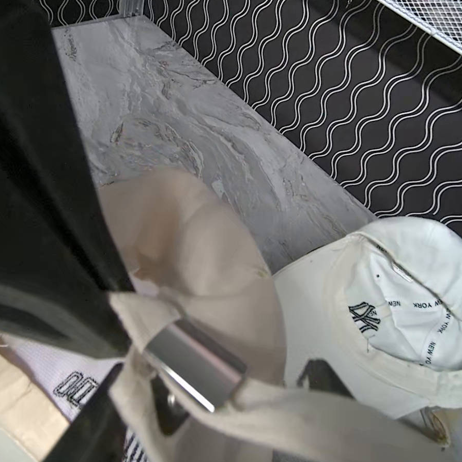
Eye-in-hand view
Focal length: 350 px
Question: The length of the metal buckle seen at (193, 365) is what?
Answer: About 2.0 cm

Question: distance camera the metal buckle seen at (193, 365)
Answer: About 7.7 cm

